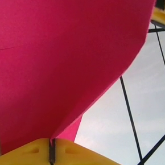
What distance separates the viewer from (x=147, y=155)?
0.190m

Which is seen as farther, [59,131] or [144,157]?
[144,157]

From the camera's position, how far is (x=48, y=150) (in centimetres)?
8.0

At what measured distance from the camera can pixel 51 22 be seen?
0.116 meters

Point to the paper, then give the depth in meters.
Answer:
[61,33], 0.119 meters

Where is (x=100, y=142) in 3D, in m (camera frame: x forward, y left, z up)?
(0.145, -0.011, -0.037)

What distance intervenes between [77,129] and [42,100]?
0.033 meters

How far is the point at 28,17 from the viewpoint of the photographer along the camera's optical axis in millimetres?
108

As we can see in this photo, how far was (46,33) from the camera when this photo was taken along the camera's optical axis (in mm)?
115

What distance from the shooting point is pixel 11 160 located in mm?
72

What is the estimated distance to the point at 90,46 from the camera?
4.65 inches

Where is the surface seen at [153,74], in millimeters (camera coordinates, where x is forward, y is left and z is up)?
(226, -67, 8)

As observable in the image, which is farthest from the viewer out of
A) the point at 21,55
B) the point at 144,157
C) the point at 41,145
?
the point at 144,157

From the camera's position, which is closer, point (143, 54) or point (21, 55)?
point (21, 55)

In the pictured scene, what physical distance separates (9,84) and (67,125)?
34 mm

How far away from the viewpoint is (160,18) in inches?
4.57

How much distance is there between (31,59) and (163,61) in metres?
0.184

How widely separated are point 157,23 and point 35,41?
0.223 feet
